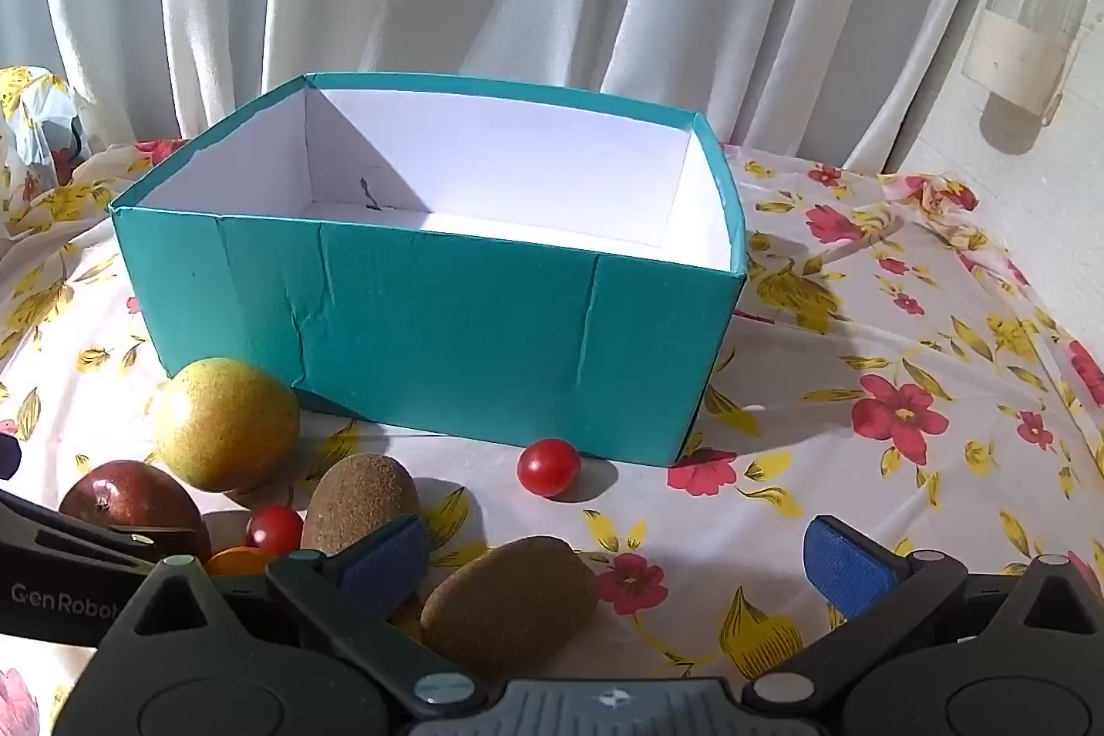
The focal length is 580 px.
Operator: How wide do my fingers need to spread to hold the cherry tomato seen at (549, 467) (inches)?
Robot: Best guess: 1 inch.
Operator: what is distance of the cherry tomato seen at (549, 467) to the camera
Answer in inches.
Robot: The camera is 9 inches from the cherry tomato seen at (549, 467).
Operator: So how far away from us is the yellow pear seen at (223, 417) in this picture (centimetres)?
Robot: About 19 centimetres from the camera.
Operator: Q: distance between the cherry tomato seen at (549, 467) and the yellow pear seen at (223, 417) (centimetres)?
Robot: Best guess: 14 centimetres.
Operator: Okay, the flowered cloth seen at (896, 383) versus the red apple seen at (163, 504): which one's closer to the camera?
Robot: Pretty sure it's the red apple.
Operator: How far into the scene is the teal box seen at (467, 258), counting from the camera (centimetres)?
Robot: Roughly 19 centimetres from the viewpoint.
